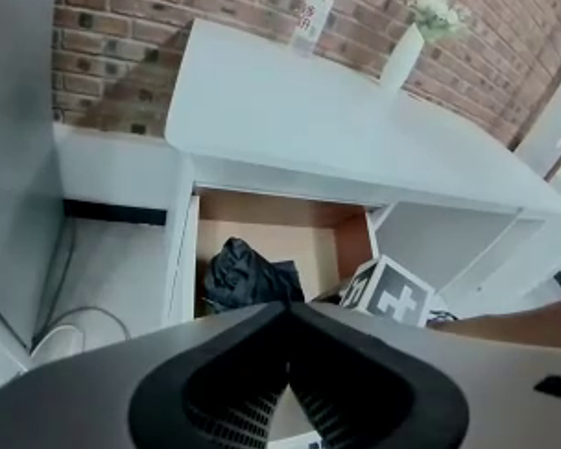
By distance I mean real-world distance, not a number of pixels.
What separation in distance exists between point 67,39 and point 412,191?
0.859 m

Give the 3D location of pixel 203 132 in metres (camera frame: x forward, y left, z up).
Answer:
(0.217, 0.064, 0.075)

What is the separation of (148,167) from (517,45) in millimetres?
1593

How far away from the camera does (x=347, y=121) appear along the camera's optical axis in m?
0.382

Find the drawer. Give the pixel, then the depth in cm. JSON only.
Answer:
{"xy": [323, 233], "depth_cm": 52.4}

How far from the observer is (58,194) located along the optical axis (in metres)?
0.768

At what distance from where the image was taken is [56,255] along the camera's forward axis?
0.780m

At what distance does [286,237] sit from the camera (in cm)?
49.0

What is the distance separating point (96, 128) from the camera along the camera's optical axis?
0.717 m

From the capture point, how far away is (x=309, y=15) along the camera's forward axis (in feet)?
1.729

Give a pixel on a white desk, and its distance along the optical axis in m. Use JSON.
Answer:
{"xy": [316, 111], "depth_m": 0.357}

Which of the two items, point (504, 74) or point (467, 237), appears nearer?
point (467, 237)

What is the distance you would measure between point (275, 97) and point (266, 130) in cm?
10.9

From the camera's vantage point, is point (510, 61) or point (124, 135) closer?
point (124, 135)

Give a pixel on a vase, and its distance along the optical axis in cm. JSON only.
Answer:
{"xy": [412, 47], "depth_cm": 61.6}

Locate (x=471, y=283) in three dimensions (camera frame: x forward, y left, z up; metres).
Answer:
(0.951, -0.714, -0.247)

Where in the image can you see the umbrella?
(248, 276)

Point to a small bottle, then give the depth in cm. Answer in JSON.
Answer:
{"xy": [316, 21], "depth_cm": 53.8}

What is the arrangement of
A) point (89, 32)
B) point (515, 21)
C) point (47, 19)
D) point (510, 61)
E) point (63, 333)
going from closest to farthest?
point (47, 19), point (89, 32), point (63, 333), point (515, 21), point (510, 61)

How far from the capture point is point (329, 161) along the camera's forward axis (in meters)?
0.267

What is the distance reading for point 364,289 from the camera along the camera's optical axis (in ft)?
0.783

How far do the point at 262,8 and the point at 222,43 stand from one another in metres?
0.259
